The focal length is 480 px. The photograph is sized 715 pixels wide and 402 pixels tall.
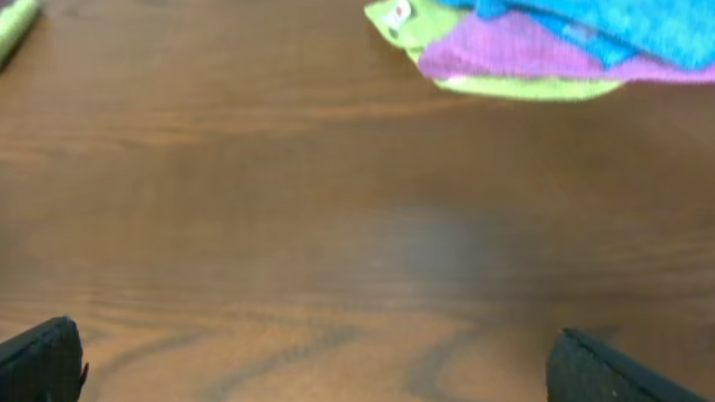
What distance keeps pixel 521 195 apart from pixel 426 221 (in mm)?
70

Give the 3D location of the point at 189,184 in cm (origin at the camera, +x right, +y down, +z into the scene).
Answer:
(-14.9, -1.4, 41.3)

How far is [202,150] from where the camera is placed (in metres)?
0.431

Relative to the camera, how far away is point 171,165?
0.429 m

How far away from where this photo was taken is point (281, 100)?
1.458 feet

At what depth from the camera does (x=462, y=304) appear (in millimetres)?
325

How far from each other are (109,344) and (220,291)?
0.094 m

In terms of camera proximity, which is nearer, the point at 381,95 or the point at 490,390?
the point at 490,390

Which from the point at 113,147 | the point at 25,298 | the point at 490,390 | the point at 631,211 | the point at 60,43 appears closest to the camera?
the point at 490,390

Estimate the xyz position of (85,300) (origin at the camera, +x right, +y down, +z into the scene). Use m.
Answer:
(-0.221, 0.081, 0.373)

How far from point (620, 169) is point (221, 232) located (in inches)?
11.79

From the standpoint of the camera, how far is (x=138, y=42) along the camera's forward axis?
531mm

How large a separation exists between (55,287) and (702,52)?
0.533m

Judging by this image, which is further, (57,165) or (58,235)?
(57,165)

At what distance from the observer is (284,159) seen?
16.11 inches

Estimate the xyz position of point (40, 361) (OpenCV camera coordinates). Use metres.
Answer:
(-0.054, 0.027, 0.077)

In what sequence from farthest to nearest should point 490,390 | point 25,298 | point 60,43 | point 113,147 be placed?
point 60,43
point 113,147
point 25,298
point 490,390

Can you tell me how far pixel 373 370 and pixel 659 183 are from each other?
231mm

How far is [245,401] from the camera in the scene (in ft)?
1.034

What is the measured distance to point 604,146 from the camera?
365 millimetres

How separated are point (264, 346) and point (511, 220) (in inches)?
7.59

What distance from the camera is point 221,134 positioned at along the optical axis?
0.437 meters

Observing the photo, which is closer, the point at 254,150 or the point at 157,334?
the point at 157,334
